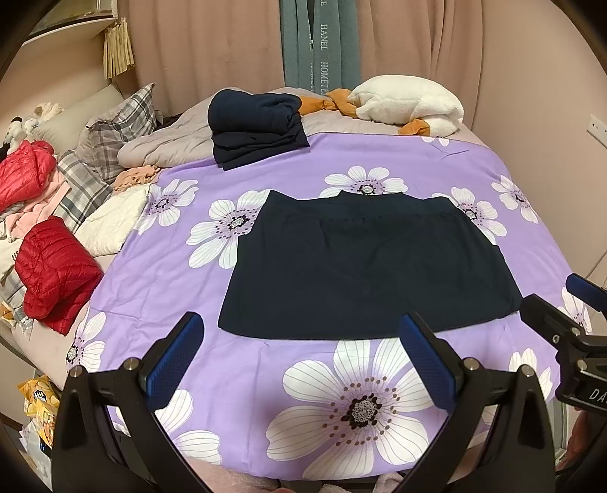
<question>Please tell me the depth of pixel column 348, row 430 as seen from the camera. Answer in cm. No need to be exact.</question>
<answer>20 cm</answer>
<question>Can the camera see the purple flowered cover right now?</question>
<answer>yes</answer>
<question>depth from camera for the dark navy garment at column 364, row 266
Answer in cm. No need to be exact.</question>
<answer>37 cm</answer>
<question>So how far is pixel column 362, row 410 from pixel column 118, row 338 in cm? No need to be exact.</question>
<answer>42 cm</answer>
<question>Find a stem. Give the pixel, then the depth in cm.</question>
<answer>can't see any stem</answer>
